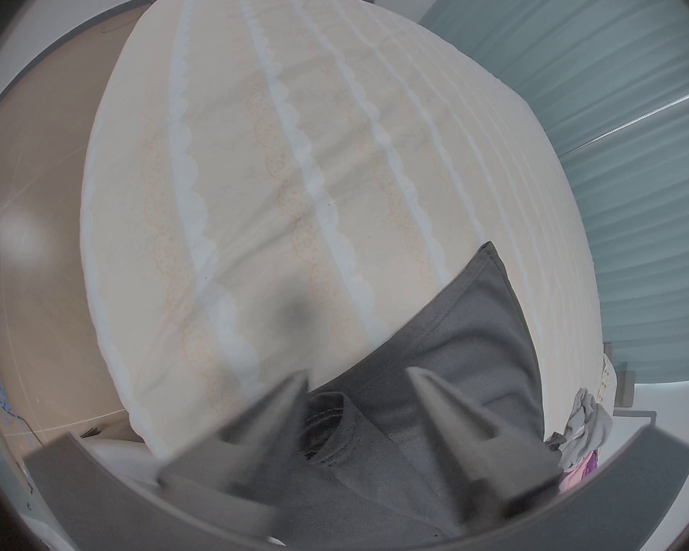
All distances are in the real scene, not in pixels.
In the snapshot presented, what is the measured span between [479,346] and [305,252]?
16.9cm

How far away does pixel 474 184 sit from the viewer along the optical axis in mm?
204

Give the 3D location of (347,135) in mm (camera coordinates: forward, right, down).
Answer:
(147, 1, -112)

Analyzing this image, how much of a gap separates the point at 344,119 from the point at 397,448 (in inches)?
10.35

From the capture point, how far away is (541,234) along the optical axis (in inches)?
10.75

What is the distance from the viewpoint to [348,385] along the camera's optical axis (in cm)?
11.7

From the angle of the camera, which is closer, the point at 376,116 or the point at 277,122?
the point at 277,122

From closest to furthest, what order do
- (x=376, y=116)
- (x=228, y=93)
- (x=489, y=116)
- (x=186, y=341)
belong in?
1. (x=186, y=341)
2. (x=228, y=93)
3. (x=376, y=116)
4. (x=489, y=116)

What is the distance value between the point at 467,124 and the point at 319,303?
0.324 m

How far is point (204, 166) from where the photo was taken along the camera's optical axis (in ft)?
0.349

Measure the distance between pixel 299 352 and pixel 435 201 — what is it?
0.541ft

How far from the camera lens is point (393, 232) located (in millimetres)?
149

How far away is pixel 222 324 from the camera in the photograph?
0.101 metres

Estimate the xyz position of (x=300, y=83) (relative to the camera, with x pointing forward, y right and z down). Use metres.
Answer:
(0.138, -0.041, -0.164)

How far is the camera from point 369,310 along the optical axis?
0.133 m

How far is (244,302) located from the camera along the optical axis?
0.107 m

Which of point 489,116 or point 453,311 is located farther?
point 489,116

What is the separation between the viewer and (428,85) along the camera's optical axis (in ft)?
0.700

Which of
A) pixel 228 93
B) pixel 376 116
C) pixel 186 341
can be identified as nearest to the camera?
pixel 186 341

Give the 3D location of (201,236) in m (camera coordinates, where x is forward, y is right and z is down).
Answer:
(0.103, -0.079, -0.021)

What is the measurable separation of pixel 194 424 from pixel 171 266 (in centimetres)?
8.7

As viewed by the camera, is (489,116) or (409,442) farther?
(489,116)

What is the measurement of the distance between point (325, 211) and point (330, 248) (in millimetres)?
25
